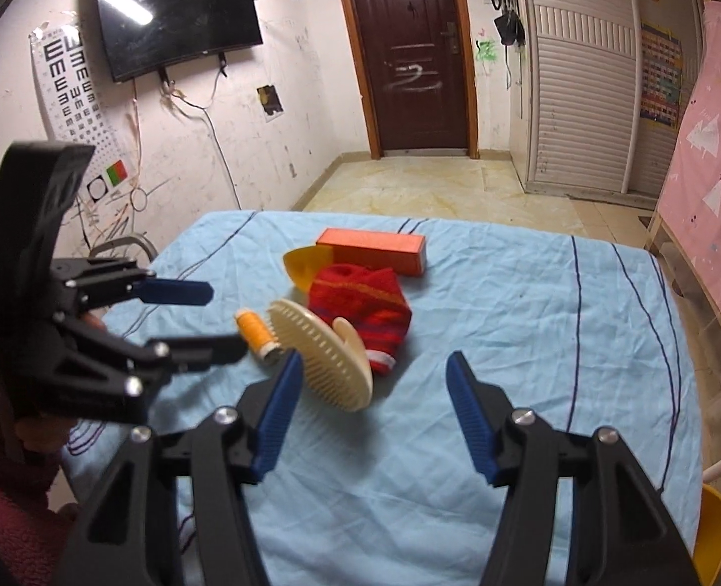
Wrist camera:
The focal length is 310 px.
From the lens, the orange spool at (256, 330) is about 209 mm away.
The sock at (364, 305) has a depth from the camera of 196 mm.
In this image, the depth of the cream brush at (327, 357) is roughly 144 mm.
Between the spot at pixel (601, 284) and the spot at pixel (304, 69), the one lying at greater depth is the spot at pixel (304, 69).
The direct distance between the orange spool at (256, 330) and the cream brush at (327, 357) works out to 88 mm.
